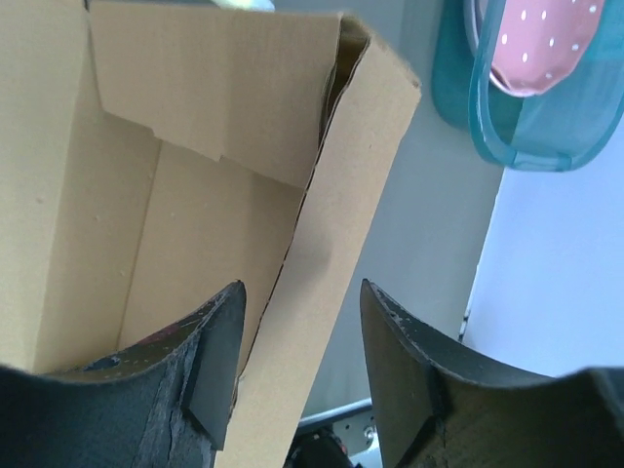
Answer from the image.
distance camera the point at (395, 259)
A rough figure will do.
44 centimetres
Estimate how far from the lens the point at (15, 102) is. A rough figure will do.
23 centimetres
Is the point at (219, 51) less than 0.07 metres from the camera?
no
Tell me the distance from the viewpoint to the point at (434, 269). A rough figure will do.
48 centimetres
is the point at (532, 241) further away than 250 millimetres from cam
yes
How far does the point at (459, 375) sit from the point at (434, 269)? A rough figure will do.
44 centimetres
